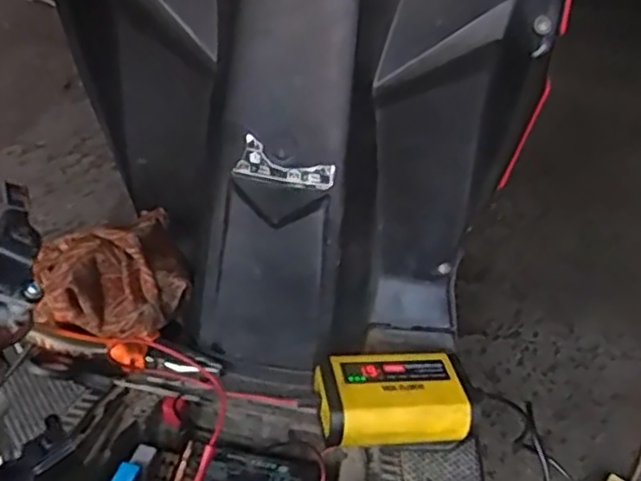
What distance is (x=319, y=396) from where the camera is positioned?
55.4cm

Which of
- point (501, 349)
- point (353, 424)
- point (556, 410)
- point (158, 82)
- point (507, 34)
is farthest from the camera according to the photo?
point (501, 349)

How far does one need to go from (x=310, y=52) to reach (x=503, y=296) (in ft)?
2.427

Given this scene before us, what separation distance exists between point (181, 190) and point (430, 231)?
0.772ft

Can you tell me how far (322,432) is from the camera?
0.560m

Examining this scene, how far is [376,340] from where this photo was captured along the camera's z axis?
2.166ft

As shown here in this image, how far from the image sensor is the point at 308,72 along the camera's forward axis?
499mm

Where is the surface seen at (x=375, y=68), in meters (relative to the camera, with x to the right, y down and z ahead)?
(0.041, -0.128, 0.513)

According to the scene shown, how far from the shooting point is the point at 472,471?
0.538m

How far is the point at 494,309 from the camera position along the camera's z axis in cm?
110.4

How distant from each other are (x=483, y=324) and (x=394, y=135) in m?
0.609

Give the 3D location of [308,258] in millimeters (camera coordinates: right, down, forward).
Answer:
(-10, 14, 558)

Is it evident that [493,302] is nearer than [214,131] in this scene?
No

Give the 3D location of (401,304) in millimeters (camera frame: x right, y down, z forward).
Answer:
(78, 61, 663)

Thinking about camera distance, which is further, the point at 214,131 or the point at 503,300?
the point at 503,300

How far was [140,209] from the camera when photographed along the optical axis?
0.672 meters

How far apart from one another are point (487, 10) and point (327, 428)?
336 millimetres

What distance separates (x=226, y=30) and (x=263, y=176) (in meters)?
0.111

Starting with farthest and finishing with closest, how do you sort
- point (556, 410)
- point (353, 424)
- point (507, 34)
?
point (556, 410) > point (353, 424) > point (507, 34)

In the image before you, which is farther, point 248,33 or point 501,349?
point 501,349

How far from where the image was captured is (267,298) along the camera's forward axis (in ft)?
1.883

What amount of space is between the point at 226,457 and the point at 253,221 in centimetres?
18.9

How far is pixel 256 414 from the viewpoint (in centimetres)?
59.1
